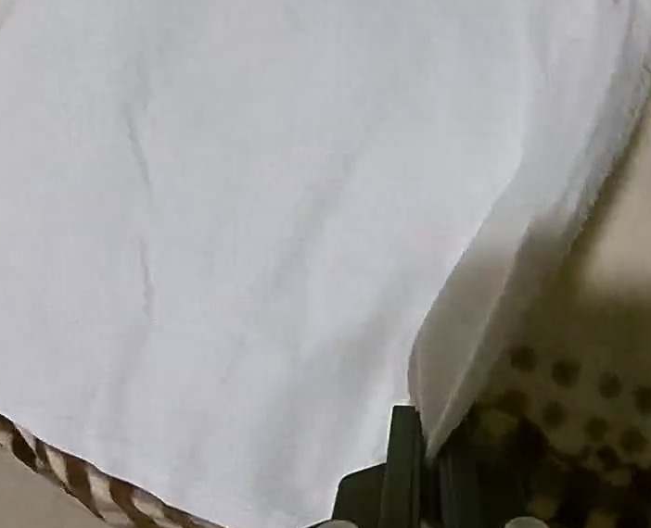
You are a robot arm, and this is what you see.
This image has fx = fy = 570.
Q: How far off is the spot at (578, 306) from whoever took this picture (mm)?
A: Roughly 192mm from the viewpoint.
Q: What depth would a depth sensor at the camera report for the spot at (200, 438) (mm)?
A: Looks like 226mm.
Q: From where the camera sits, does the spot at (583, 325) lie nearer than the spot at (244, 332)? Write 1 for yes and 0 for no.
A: 1
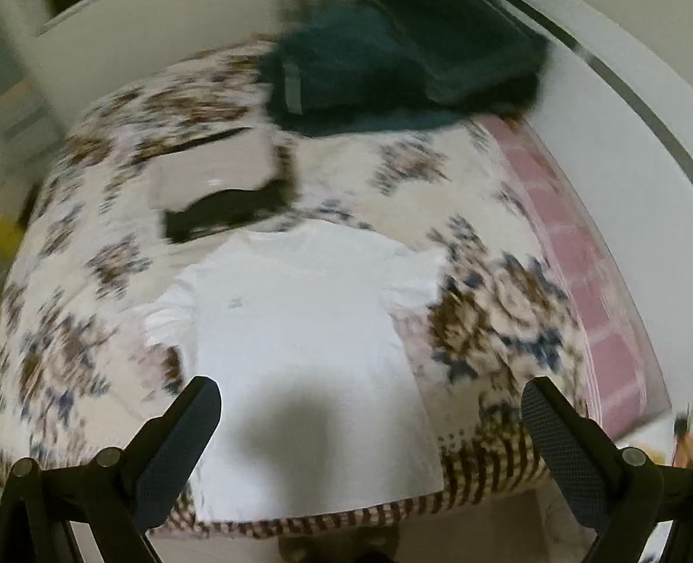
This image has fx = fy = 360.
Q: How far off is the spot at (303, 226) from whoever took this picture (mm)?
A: Roughly 812mm from the viewpoint.
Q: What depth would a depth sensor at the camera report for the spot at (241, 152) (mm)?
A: Looks like 725mm.
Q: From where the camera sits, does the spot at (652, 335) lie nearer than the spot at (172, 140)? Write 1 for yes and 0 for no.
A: 1
